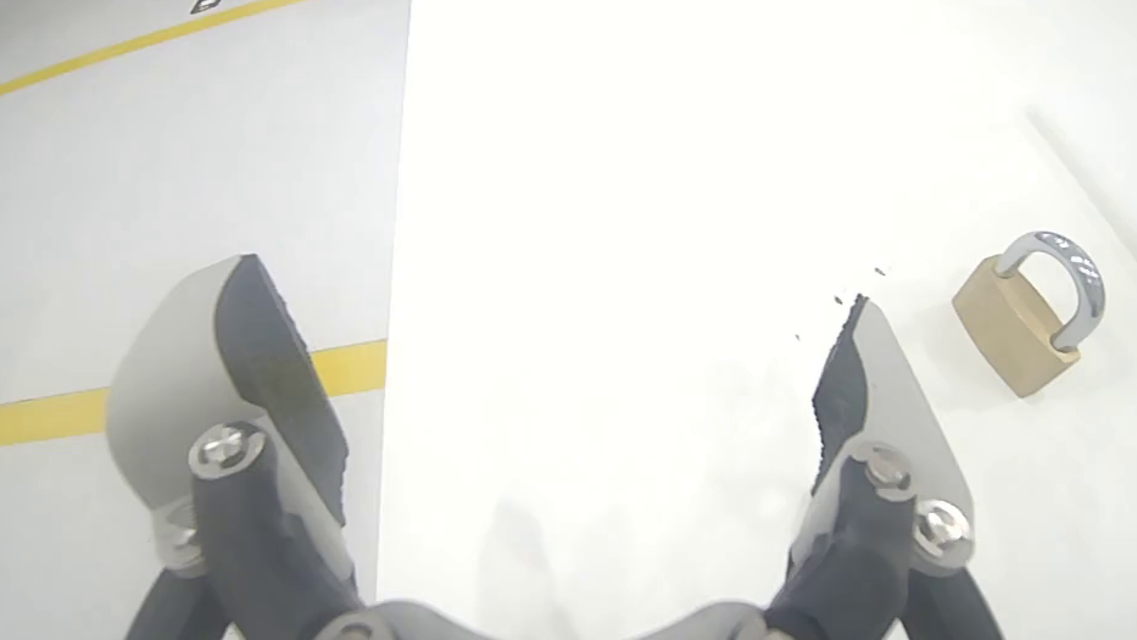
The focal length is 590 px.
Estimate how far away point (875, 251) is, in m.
0.25
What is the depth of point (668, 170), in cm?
29.6
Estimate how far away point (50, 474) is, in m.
1.13
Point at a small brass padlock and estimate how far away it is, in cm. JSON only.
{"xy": [1014, 340], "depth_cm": 21.5}
